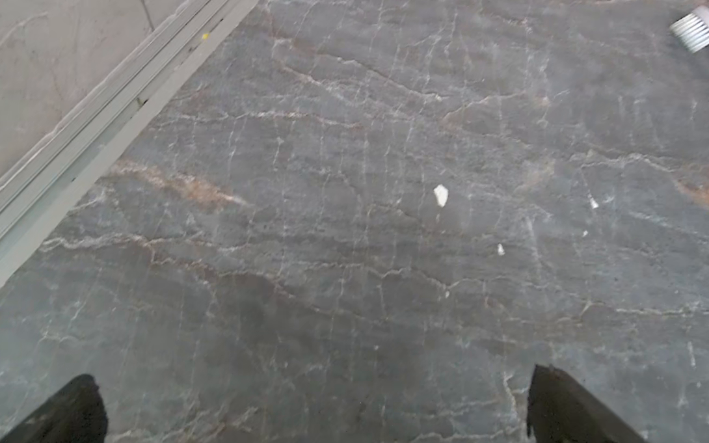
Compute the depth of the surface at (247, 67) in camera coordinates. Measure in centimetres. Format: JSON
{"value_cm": 23.7}
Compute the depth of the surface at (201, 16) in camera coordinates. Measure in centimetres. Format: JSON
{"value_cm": 31.3}
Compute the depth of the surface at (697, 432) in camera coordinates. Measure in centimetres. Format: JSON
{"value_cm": 17.8}
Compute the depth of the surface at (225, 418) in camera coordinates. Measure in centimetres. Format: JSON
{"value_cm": 16.5}
